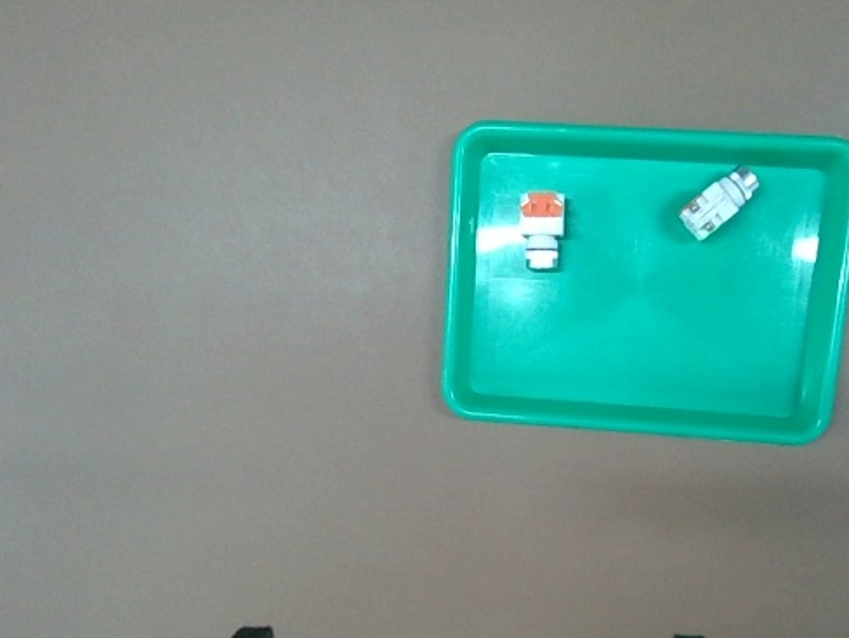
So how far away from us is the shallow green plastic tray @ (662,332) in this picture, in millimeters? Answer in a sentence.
The depth of the shallow green plastic tray @ (662,332) is 596 mm.
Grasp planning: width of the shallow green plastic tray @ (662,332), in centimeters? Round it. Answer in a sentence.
Width-wise, the shallow green plastic tray @ (662,332) comes in at 34 cm.
